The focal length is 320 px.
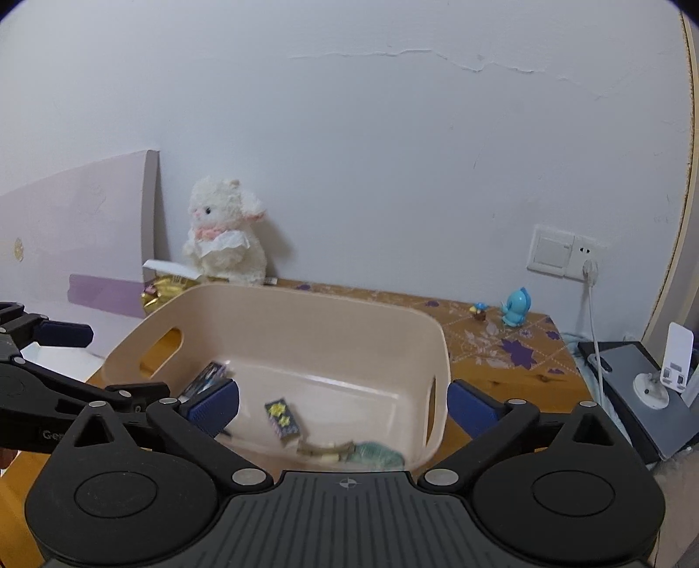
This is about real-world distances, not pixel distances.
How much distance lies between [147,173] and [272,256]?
346 millimetres

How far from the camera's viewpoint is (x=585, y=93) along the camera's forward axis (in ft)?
1.228

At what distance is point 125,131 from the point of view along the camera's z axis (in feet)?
1.848

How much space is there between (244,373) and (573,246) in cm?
61.7

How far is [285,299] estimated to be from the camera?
371 mm

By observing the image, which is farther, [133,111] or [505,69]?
[133,111]

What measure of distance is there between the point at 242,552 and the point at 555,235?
2.151 feet

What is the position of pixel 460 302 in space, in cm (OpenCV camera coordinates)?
(22.4, -1.1, 62.0)

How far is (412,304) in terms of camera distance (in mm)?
602

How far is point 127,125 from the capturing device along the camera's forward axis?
21.89 inches

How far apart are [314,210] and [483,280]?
1.148ft

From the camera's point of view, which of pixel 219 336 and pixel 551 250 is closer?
pixel 219 336

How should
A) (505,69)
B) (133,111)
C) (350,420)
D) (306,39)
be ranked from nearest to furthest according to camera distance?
(350,420)
(505,69)
(306,39)
(133,111)

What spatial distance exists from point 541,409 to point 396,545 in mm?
424

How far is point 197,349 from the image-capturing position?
38.4 cm

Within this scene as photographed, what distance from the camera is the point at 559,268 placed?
0.544m

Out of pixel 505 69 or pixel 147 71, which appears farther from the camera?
pixel 147 71

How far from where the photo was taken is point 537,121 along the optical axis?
43.1 cm

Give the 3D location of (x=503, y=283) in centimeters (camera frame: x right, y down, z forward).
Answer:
(30.7, -4.7, 58.8)

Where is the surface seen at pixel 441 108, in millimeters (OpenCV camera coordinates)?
(161, -338, 462)

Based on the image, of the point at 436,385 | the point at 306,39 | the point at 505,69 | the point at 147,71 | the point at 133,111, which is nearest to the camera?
the point at 436,385

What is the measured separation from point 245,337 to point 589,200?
25.28 inches

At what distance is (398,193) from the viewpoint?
0.551 m
